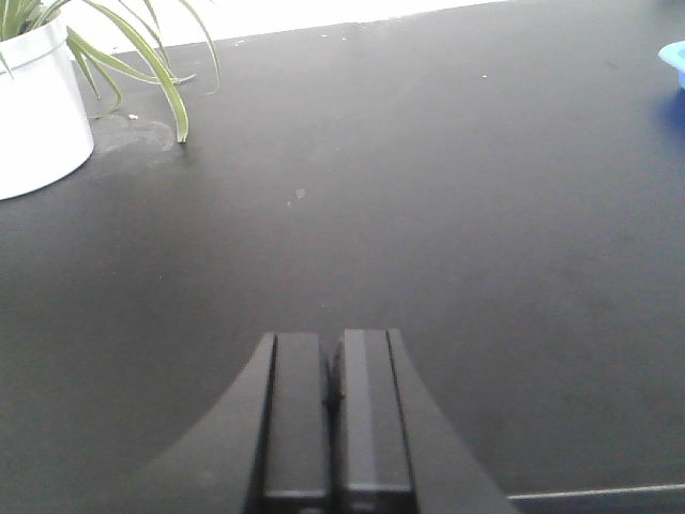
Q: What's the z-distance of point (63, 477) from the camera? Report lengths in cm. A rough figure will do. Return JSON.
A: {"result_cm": 25}
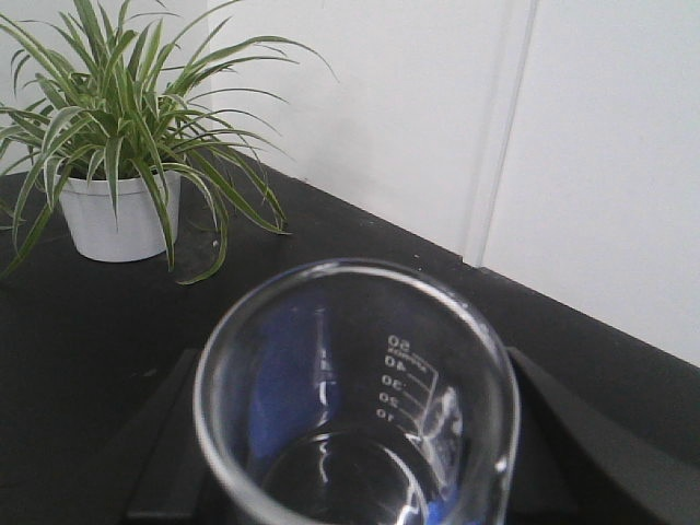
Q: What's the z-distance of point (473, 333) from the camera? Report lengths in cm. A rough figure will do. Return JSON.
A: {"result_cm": 11}
